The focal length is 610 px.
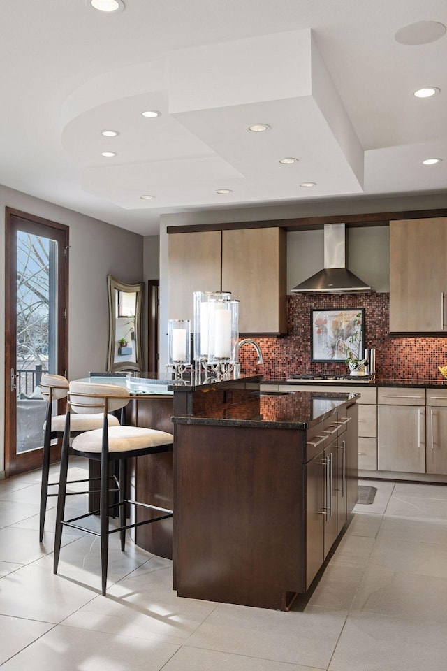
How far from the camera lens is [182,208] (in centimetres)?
679

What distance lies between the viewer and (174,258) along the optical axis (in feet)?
22.1

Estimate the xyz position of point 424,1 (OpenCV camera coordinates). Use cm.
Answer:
(87, -144, 265)

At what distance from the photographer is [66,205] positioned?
266 inches

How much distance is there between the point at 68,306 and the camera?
691cm

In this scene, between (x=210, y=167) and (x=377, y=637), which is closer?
(x=377, y=637)

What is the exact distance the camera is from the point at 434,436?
5594mm

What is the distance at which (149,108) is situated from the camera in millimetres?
3438

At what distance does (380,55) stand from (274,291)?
3.31 m

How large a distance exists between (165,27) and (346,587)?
9.62ft

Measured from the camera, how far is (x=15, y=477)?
19.3 feet

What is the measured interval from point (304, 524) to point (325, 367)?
12.6 ft

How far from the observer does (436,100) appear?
3770 millimetres

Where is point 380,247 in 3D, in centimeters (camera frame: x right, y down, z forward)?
(163, -91, 634)

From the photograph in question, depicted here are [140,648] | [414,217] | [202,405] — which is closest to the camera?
[140,648]

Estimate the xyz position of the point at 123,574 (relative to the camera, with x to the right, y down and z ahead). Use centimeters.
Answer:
(-54, 129, 332)

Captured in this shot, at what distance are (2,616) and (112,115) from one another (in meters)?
2.67

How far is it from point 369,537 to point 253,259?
324 cm

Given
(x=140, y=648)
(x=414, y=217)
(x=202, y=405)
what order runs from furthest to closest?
(x=414, y=217), (x=202, y=405), (x=140, y=648)

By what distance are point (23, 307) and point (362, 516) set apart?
3.81m

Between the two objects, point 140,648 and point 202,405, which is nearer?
point 140,648

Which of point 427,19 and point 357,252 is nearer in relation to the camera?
point 427,19

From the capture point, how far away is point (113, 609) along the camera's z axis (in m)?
2.87
